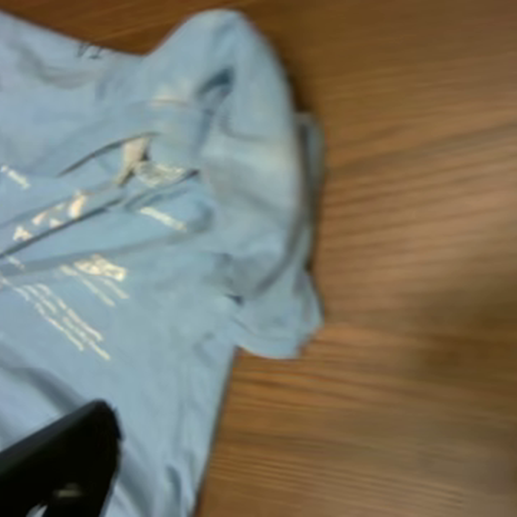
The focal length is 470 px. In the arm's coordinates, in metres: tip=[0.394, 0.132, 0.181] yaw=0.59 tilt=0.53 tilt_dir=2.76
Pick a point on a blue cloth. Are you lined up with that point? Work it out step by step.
Blue cloth: at (89, 201)
Where the gripper would land: (421, 317)
Gap right in the picture: about -0.250 m
Gap up in the picture: about 0.076 m
Picture right, in the arm's axes = (cos(yaw), sin(yaw)) = (cos(0.59), sin(0.59)) = (0.831, 0.556)
Picture up, in the arm's axes = (-sin(yaw), cos(yaw)) = (-0.556, 0.831)
Move = gap right * picture right + gap up * picture up = -0.250 * (0.831, 0.556) + 0.076 * (-0.556, 0.831) = (-0.250, -0.076) m
Target = tip + move = (0.394, 0.132) + (-0.250, -0.076) = (0.144, 0.056) m
Length of the move = sqrt((-0.250)^2 + (-0.076)^2) = 0.261 m
Lined up (within 0.02 m)? 0.261 >= 0.02, so no
